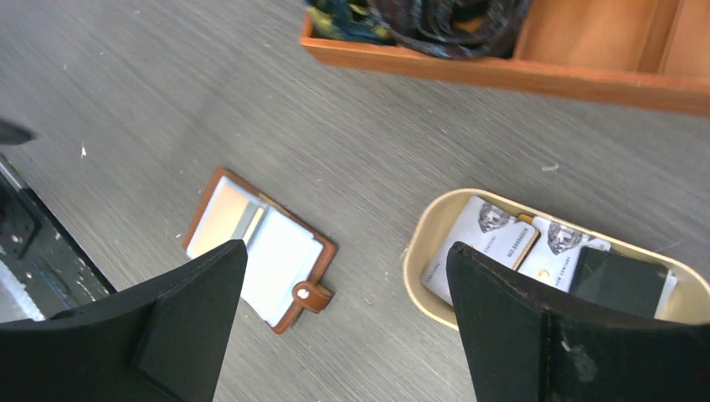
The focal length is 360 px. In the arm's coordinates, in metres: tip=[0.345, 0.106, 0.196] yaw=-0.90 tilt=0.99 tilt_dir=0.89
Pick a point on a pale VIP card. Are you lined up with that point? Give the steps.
Pale VIP card: at (486, 228)
Where the gripper would land if it went straight down: (408, 241)
Error right in the picture ≈ 0.064 m
Error up in the picture ≈ 0.010 m
Picture right, in the arm's axes = (cos(yaw), sin(yaw)) = (cos(-0.90), sin(-0.90)) = (0.622, -0.783)
Picture up, in the arm's axes = (-sin(yaw), cos(yaw)) = (0.783, 0.622)
Move = error right × picture right + error up × picture up = 0.064 × (0.622, -0.783) + 0.010 × (0.783, 0.622) = (0.048, -0.044) m
New position = tip + move = (0.345, 0.106) + (0.048, -0.044) = (0.393, 0.062) m
Length of the move = √(0.048² + (-0.044)²) = 0.065 m
Lined up (within 0.02 m)? 0.065 ≥ 0.02, so no
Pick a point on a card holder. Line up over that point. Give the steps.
Card holder: at (238, 213)
Where the gripper would land if it went straight down: (408, 241)
Error right in the picture ≈ -0.170 m
Error up in the picture ≈ 0.027 m
Picture right, in the arm's axes = (cos(yaw), sin(yaw)) = (cos(-0.90), sin(-0.90)) = (0.622, -0.783)
Picture up, in the arm's axes = (-sin(yaw), cos(yaw)) = (0.783, 0.622)
Move = error right × picture right + error up × picture up = -0.170 × (0.622, -0.783) + 0.027 × (0.783, 0.622) = (-0.085, 0.150) m
New position = tip + move = (0.345, 0.106) + (-0.085, 0.150) = (0.260, 0.256) m
Length of the move = √((-0.085)² + 0.150²) = 0.172 m
Already lined up (within 0.02 m)? 0.172 ≥ 0.02, so no
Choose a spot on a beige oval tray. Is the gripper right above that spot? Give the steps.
Beige oval tray: at (686, 309)
Where the gripper would land if it went straight down: (408, 241)
Error right in the picture ≈ 0.181 m
Error up in the picture ≈ -0.041 m
Picture right, in the arm's axes = (cos(yaw), sin(yaw)) = (cos(-0.90), sin(-0.90)) = (0.622, -0.783)
Picture up, in the arm's axes = (-sin(yaw), cos(yaw)) = (0.783, 0.622)
Move = error right × picture right + error up × picture up = 0.181 × (0.622, -0.783) + (-0.041) × (0.783, 0.622) = (0.080, -0.167) m
New position = tip + move = (0.345, 0.106) + (0.080, -0.167) = (0.425, -0.061) m
Length of the move = √(0.080² + (-0.167)²) = 0.185 m
Lined up (within 0.02 m)? 0.185 ≥ 0.02, so no
